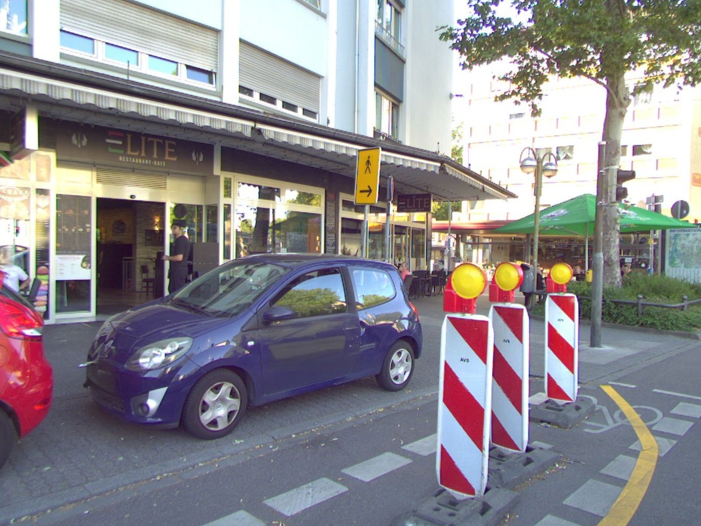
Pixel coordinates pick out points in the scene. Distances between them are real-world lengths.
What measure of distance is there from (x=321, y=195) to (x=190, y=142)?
4.12 meters

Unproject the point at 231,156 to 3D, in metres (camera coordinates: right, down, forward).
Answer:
(-2.54, -2.18, 10.86)

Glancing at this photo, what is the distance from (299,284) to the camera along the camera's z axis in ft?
21.8

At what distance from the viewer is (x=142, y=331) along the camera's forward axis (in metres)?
4.22

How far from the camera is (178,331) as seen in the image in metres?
4.17

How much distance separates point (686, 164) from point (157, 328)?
33111 millimetres

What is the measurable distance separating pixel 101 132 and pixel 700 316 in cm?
1204

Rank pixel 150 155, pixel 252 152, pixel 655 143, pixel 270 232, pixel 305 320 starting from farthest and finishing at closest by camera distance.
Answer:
pixel 655 143, pixel 270 232, pixel 252 152, pixel 150 155, pixel 305 320

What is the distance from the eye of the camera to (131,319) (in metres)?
4.51

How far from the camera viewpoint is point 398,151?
11359 mm

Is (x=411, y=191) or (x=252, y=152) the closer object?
(x=252, y=152)

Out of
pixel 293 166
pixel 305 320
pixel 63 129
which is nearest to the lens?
pixel 305 320

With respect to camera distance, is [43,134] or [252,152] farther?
[252,152]

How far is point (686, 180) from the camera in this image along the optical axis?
97.7ft

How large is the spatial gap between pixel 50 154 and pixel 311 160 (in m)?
5.94

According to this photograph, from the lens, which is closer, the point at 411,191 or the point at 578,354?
the point at 578,354

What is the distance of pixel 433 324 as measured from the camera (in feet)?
35.2

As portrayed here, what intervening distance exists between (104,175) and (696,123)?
31747 mm

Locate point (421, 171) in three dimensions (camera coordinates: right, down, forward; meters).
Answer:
(2.00, -2.50, 14.76)

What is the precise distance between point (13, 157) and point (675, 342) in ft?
37.6

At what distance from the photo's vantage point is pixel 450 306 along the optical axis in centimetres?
312

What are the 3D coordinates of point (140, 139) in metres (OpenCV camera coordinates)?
(-3.92, -2.22, 9.46)

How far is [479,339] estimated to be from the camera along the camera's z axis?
9.17 metres
